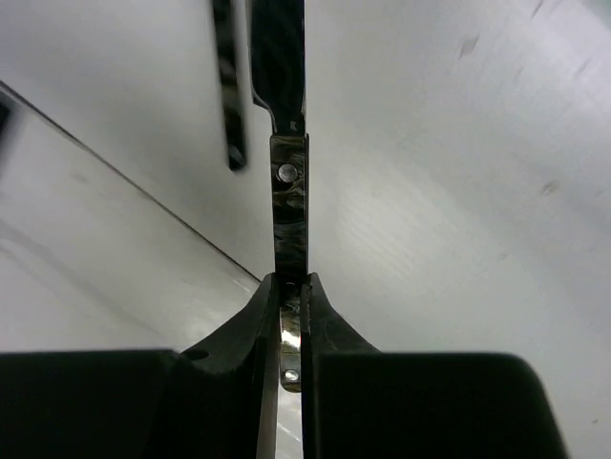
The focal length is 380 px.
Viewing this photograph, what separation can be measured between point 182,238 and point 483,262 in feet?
0.654

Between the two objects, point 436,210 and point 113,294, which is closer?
point 436,210

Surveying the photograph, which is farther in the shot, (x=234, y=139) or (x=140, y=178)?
(x=140, y=178)

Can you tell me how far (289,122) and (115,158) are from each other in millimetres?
179

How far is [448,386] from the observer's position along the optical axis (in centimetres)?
3.1

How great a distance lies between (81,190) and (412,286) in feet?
0.775

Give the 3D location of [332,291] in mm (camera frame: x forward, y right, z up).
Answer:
(260, 17, -40)

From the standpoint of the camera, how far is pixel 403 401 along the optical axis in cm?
3.1

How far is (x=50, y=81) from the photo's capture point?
0.777ft

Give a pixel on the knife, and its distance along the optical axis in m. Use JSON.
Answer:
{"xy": [289, 182], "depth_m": 0.124}

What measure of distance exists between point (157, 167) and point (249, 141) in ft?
0.220

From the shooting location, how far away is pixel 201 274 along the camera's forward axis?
0.875ft

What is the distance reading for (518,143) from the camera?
0.210 m

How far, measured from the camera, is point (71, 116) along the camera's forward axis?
0.243 metres

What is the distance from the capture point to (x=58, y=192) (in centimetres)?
26.4

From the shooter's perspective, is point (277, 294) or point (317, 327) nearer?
point (317, 327)

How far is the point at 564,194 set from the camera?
216mm

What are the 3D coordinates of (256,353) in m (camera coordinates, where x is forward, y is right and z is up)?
(0.074, -0.010, -0.024)
